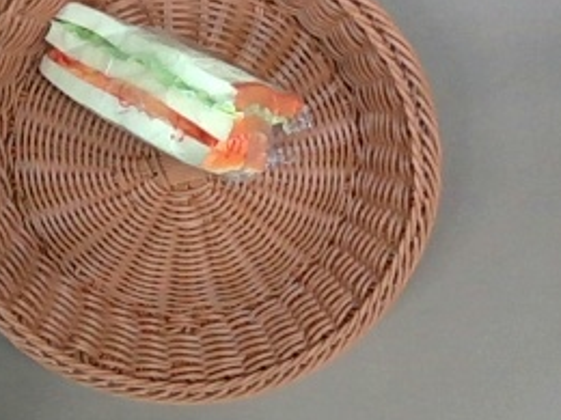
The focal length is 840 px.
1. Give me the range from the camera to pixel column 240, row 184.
about 51.7 centimeters
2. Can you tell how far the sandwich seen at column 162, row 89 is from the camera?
about 42.6 centimeters
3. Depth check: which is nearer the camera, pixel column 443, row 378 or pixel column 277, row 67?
pixel column 277, row 67
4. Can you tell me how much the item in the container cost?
I can't tell its price from the photo.
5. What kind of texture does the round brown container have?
A woven, wicker-like texture
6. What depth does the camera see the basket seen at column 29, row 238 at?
about 50.4 centimeters
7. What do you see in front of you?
I see a wrapped sandwich with green and orange-red layers lying in a round brown wicker basket on a plain grey surface.
